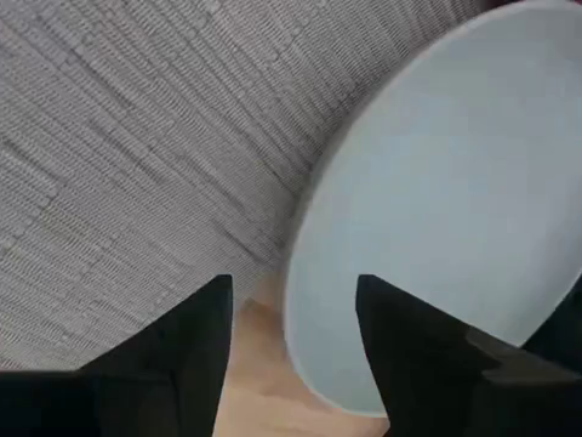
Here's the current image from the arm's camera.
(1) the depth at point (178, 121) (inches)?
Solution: 5.0 in
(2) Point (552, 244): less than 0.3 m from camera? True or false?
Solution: True
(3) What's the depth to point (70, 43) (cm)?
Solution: 10.5 cm
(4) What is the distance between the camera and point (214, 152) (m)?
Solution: 0.137 m
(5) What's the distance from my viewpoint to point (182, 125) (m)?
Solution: 0.128 m
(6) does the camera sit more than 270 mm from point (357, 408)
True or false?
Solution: False
